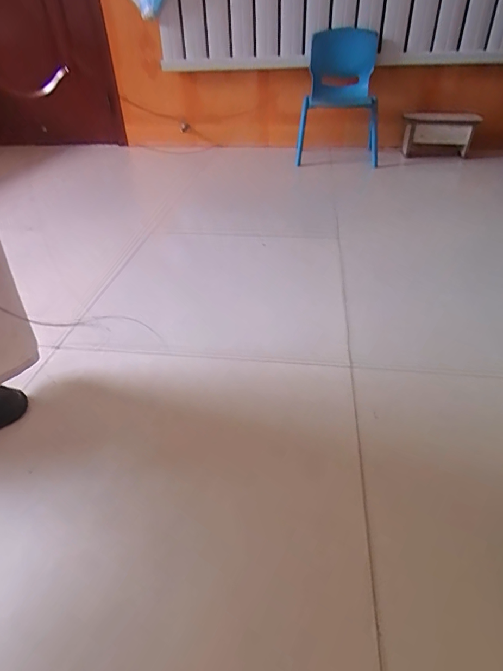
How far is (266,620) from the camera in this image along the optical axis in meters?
0.467

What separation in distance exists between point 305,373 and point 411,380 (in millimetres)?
191

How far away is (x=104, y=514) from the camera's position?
1.828ft

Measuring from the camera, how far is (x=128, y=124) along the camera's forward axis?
1945 mm

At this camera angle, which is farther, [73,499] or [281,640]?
[73,499]

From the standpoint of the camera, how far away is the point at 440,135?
5.900ft

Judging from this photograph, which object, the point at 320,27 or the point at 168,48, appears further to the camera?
the point at 168,48

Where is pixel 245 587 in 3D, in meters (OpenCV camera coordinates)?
(-0.008, 0.305, 0.494)

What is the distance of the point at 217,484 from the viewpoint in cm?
59.6

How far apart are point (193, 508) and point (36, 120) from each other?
2.133m

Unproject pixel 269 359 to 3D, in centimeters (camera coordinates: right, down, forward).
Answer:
(3.6, 4.7, 80.6)

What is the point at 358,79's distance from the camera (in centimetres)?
156.9

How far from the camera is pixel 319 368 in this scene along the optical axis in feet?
2.551

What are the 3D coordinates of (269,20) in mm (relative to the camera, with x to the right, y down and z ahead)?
(66, -1185, 1536)

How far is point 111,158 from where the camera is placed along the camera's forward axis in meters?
2.039

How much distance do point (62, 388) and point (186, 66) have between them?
1586 mm

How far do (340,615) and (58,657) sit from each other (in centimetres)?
30.5

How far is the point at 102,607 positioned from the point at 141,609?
0.143 ft

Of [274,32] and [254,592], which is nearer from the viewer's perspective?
[254,592]

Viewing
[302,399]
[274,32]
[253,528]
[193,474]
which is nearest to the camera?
[253,528]

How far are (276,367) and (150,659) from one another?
481 millimetres

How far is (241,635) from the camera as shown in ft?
1.492

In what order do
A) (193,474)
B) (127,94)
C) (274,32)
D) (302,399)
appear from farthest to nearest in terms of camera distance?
(127,94), (274,32), (302,399), (193,474)
